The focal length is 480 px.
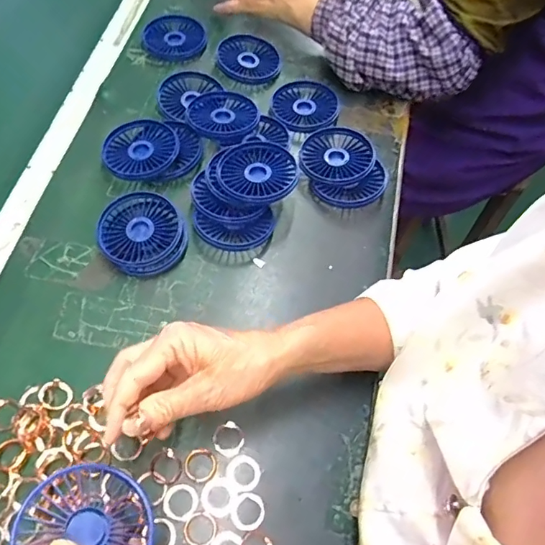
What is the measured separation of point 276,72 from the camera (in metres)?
0.663

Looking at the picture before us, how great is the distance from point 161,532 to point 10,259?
0.314 m

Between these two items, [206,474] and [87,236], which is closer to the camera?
[206,474]

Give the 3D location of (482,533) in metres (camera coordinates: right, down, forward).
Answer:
(0.102, 0.127, 0.232)

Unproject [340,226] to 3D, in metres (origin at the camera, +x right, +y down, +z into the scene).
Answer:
(0.078, -0.053, 0.558)

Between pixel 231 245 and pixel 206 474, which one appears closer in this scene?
pixel 206 474

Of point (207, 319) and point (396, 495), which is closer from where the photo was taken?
point (396, 495)

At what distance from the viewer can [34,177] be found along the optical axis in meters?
0.563

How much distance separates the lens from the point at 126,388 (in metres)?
0.331

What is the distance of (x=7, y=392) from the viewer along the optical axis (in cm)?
43.9

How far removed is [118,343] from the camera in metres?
0.470

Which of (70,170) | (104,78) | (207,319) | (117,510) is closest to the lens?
(117,510)

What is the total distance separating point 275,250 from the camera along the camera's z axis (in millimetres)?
532

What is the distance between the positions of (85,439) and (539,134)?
2.363ft

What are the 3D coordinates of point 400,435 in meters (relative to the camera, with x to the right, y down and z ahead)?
(0.089, 0.114, 0.335)

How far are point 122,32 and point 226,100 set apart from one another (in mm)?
219

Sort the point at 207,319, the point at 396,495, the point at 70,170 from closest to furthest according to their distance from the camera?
the point at 396,495
the point at 207,319
the point at 70,170

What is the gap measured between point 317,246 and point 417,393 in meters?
0.237

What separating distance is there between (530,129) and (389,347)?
1.611ft

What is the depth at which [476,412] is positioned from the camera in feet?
0.903

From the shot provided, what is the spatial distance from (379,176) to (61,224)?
0.364m

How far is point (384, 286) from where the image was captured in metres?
0.445

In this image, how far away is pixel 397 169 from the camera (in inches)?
23.50
